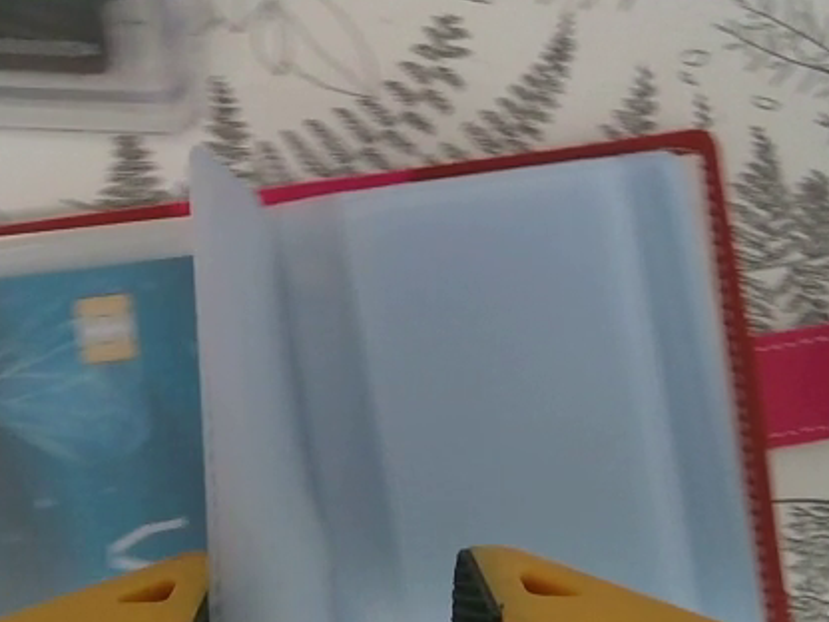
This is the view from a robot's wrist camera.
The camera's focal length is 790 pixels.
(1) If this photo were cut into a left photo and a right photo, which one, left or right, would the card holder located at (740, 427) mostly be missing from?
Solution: left
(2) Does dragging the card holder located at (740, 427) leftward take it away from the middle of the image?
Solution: no
